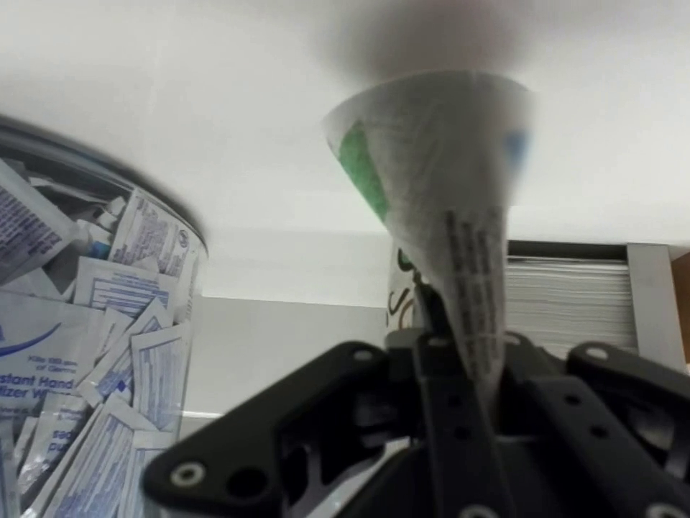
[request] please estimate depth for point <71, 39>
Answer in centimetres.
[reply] 17.0 cm.
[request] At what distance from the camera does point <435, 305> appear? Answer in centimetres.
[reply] 14.9 cm.
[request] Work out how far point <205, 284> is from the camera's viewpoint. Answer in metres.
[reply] 0.427 m.
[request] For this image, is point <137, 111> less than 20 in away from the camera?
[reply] Yes.
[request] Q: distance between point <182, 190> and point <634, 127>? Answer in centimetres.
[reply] 20.3 cm.
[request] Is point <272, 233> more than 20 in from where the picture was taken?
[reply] No.
